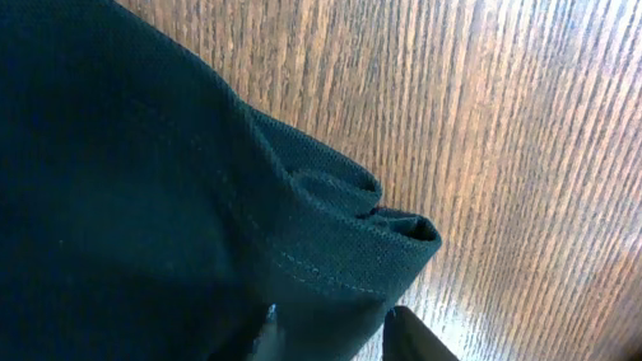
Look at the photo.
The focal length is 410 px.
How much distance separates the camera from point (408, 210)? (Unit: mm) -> Approx. 111 mm.
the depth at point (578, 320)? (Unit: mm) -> Approx. 134 mm.
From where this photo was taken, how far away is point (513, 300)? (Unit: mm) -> Approx. 129 mm.
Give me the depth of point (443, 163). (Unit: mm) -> Approx. 104 mm.
